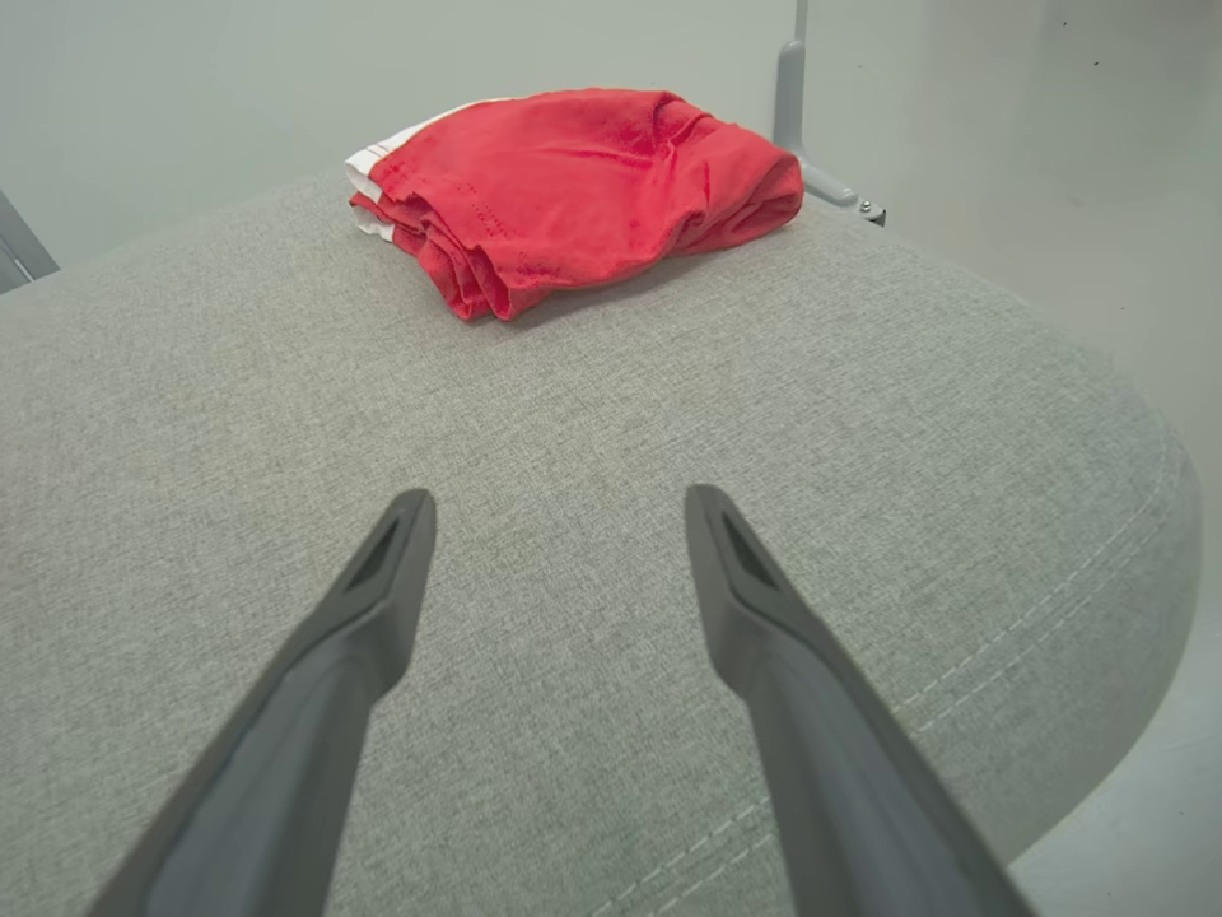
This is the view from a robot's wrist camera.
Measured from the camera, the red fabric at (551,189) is 0.254 m away.
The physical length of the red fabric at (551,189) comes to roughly 0.166 m.
